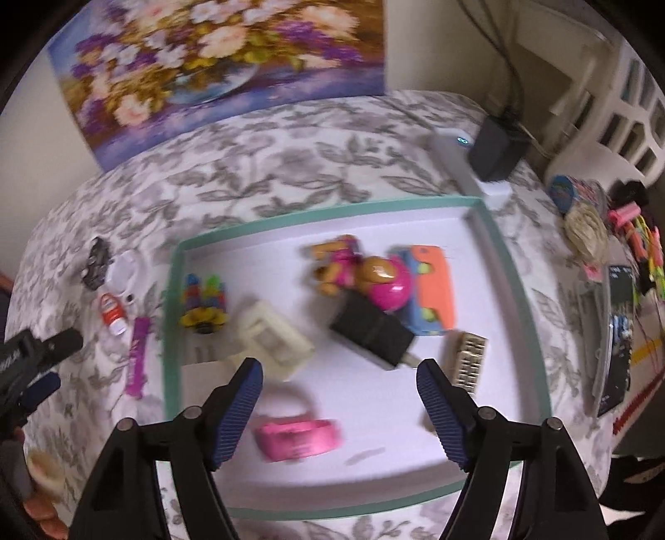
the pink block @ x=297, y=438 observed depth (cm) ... 15.1
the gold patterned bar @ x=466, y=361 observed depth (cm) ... 16.4
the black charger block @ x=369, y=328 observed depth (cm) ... 15.3
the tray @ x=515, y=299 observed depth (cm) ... 18.0
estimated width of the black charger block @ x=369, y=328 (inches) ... 1.1
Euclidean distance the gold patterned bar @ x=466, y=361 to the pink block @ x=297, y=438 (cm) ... 13.1
